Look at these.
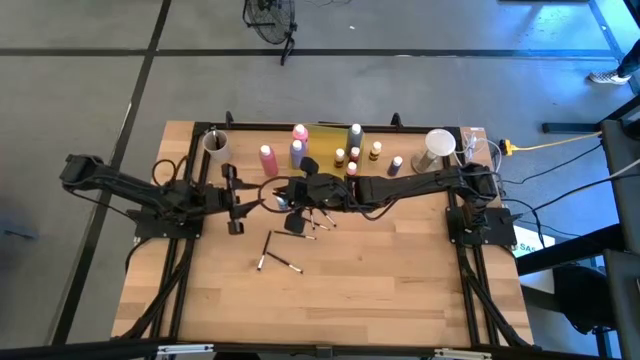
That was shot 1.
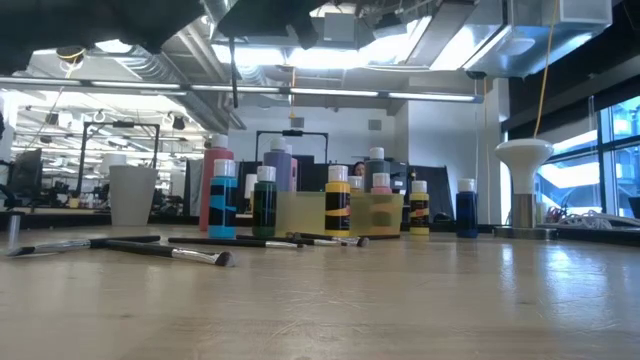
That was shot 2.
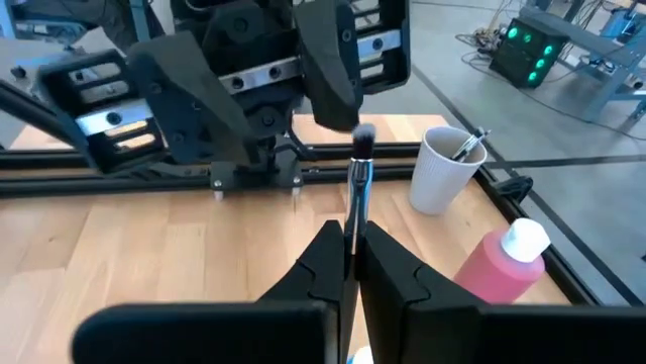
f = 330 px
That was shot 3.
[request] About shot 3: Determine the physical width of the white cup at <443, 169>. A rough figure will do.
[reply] 7 cm
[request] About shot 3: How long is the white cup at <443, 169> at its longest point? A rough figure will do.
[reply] 12 cm
